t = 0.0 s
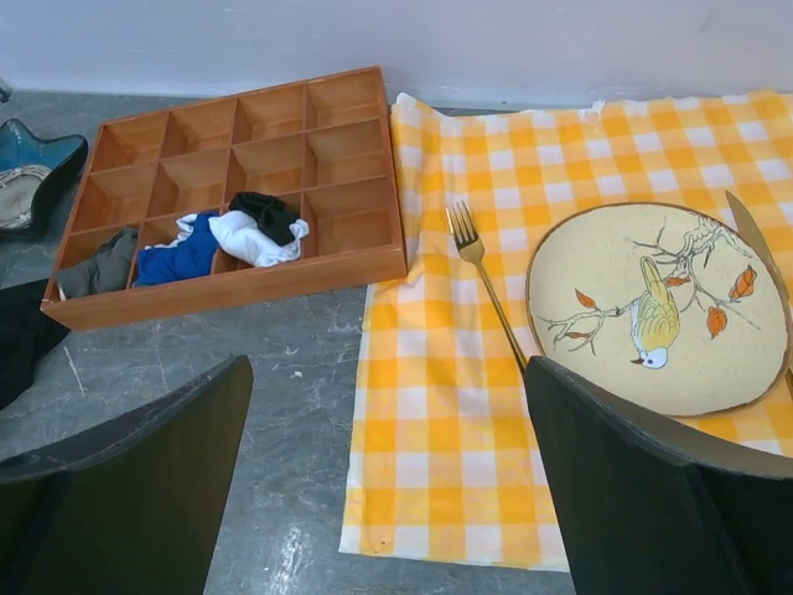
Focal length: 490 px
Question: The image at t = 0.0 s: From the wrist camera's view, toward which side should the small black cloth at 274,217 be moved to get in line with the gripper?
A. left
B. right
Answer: B

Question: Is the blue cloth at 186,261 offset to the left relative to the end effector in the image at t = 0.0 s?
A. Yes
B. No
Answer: A

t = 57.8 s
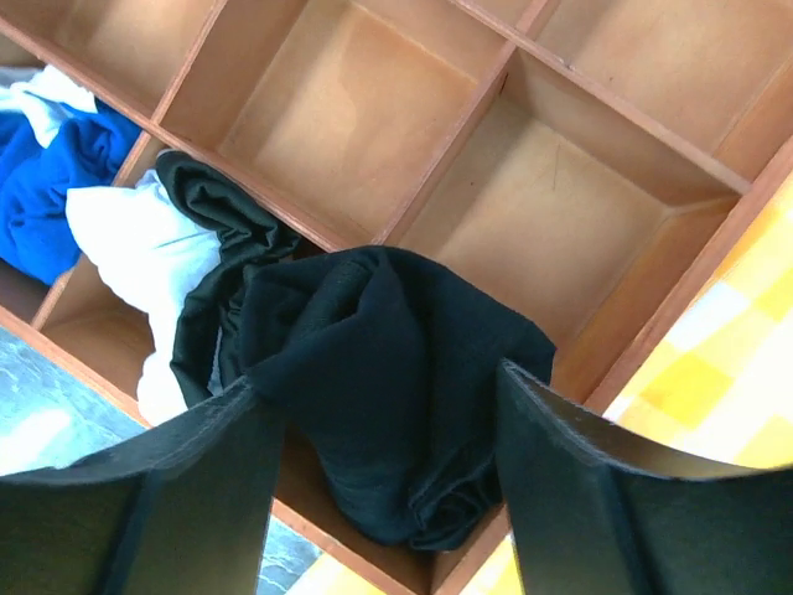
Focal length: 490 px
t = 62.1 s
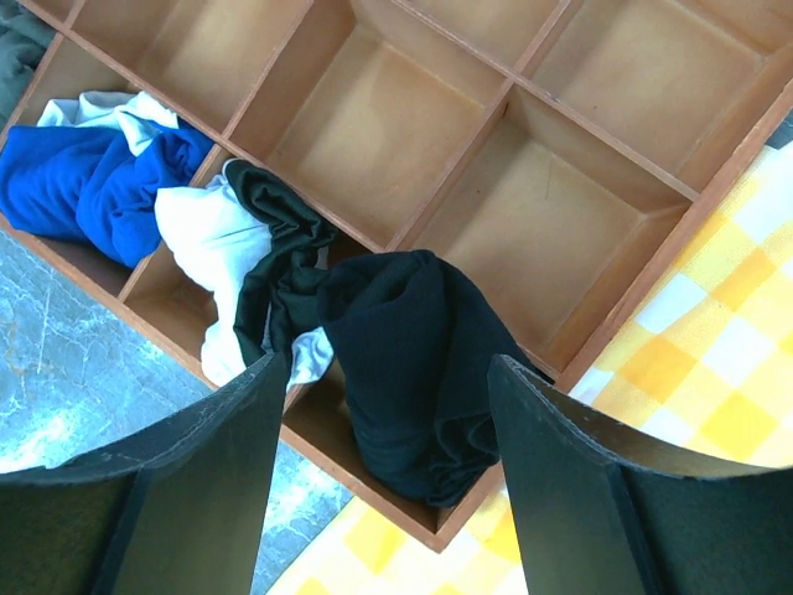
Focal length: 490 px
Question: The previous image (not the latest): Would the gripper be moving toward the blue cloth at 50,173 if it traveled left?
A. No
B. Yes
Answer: B

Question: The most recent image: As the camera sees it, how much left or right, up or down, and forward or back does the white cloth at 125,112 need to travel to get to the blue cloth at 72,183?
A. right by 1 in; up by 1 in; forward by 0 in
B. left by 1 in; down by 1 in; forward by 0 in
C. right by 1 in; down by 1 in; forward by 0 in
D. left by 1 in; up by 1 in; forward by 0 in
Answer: B

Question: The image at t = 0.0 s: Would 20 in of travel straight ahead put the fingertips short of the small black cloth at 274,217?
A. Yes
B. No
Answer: B

